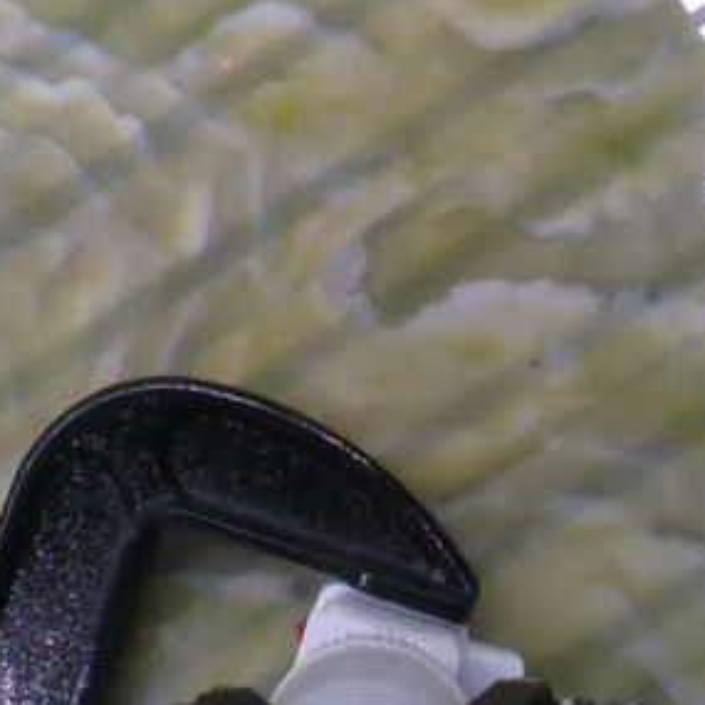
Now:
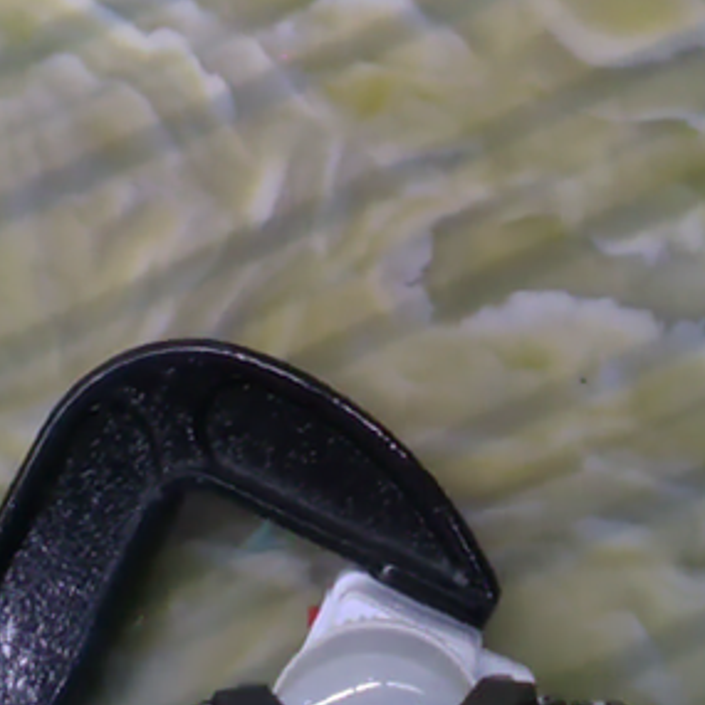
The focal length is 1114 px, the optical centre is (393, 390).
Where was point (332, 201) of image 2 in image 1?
[262, 222]
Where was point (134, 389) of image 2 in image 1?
[95, 435]
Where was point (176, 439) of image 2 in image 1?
[143, 477]
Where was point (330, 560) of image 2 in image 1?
[310, 574]
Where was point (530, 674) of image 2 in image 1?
[520, 659]
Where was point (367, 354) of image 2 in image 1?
[318, 368]
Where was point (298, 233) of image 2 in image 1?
[233, 258]
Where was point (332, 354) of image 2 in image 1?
[284, 372]
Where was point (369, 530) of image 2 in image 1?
[343, 541]
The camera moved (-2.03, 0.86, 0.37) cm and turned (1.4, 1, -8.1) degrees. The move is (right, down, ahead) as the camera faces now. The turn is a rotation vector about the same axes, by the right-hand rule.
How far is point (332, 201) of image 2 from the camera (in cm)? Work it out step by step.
Match in image 1: (262, 222)
Lens distortion: small
Corrected for the turn = (262, 222) rotated by (-1.4, -1, 8.1) degrees = (266, 231)
Disparity in x = 266 - 332 = -66 px
Pixels from centre = 266 - 393 = -127 px
Depth = (focal length * move right - pixels from centre * move ahead) / disparity = (1114 * (-2.03) - (-127) * 0.37) / (-66) = (-2261.42 - (-46.99)) / (-66) = -2214.43 / (-66) = 33.6 cm
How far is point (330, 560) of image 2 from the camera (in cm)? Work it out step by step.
Match in image 1: (310, 574)
Lens distortion: small
Corrected for the turn = (310, 574) rotated by (-1.4, -1, 8.1) degrees = (263, 587)
Disparity in x = 263 - 330 = -67 px
Pixels from centre = 263 - 393 = -130 px
Depth = (focal length * move right - pixels from centre * move ahead) / disparity = (1114 * (-2.03) - (-130) * 0.37) / (-67) = (-2261.42 - (-48.1)) / (-67) = -2213.32 / (-67) = 33.0 cm
